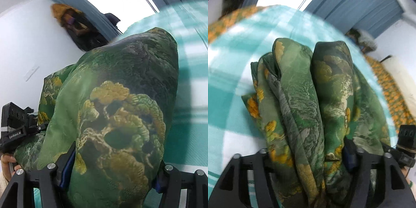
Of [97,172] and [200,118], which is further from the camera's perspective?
[200,118]

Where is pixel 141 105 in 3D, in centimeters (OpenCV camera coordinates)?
(2.6, 0.1, 7.6)

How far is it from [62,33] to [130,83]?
7.416ft

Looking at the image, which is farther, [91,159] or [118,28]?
[118,28]

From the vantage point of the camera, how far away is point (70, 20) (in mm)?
1498

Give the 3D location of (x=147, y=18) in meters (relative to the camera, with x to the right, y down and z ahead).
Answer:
(0.361, -0.761, 0.743)

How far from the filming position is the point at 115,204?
0.05m

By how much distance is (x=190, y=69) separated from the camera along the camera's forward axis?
0.610 feet

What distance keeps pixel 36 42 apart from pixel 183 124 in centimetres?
213.1

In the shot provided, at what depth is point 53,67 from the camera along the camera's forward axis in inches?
65.80

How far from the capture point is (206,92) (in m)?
0.14

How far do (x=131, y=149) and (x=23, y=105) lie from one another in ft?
5.81

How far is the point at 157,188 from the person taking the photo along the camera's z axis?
56 millimetres

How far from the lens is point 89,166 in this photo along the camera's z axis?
66 millimetres

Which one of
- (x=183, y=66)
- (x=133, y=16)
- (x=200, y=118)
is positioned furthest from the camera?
(x=133, y=16)

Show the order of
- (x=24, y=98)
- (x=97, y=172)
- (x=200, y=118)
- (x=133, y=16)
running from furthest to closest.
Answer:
(x=133, y=16) → (x=24, y=98) → (x=200, y=118) → (x=97, y=172)

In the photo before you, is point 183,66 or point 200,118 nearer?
point 200,118

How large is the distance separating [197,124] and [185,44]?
0.26 meters

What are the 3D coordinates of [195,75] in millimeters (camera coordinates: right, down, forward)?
(181, -62, 172)

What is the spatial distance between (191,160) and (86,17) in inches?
92.12

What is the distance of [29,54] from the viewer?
1426 mm

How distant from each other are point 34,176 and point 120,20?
2969 mm

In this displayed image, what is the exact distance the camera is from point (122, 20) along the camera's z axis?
2151 millimetres
